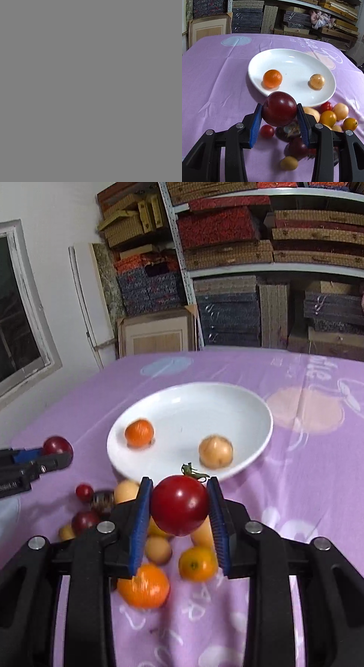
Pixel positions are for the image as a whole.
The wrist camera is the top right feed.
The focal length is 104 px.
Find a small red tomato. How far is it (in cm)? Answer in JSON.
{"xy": [267, 131], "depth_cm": 16.1}
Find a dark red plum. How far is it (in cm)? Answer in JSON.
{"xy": [279, 111], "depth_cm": 9.7}
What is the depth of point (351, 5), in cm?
106.1
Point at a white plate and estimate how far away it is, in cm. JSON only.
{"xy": [293, 59], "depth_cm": 38.2}
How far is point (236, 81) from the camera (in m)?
0.270
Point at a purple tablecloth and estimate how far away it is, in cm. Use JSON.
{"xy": [203, 83], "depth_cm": 24.3}
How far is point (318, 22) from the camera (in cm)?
110.5
